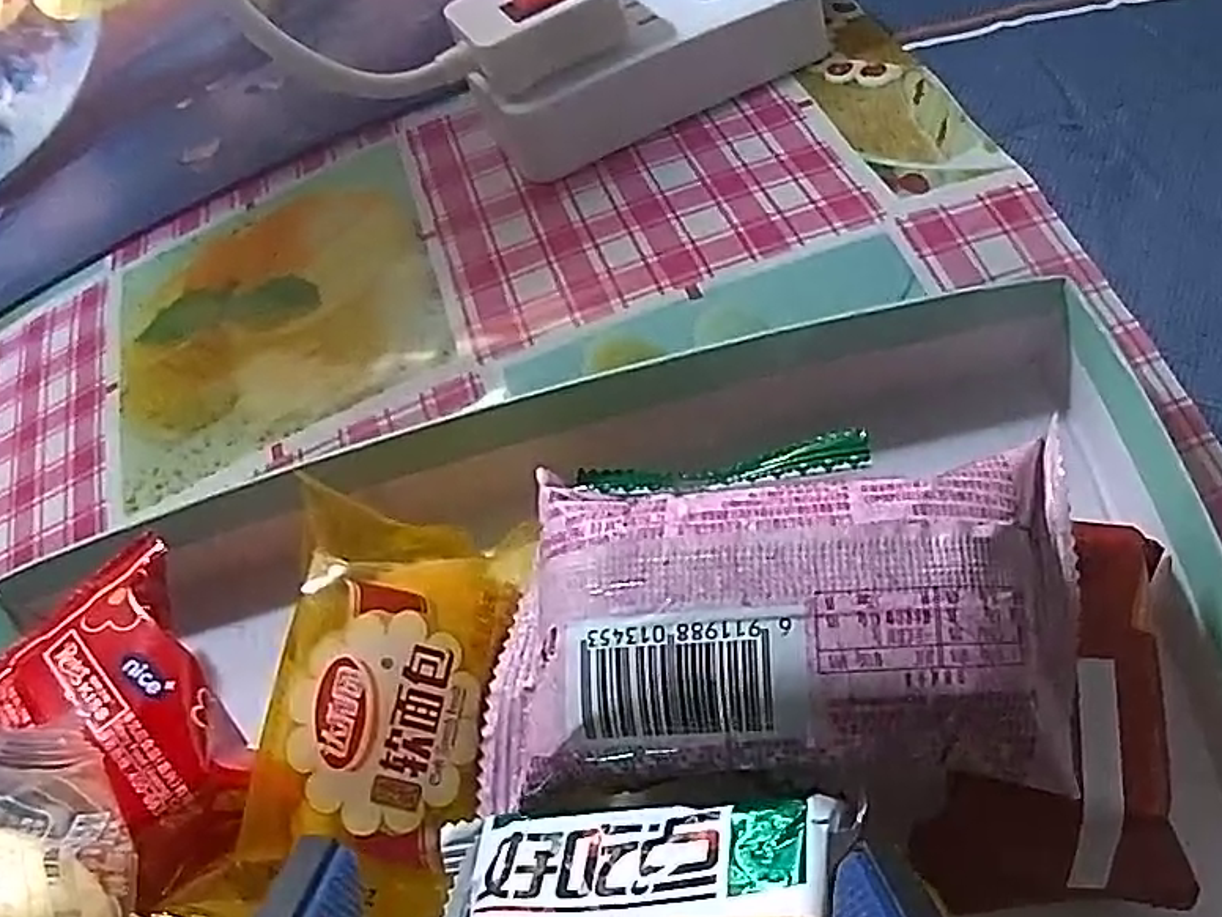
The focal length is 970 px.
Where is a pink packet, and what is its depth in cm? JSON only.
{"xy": [847, 635], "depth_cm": 14.6}
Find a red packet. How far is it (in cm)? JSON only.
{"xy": [103, 665], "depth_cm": 19.1}
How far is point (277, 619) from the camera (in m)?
0.237
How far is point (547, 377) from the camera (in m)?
0.250
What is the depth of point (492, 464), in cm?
22.5
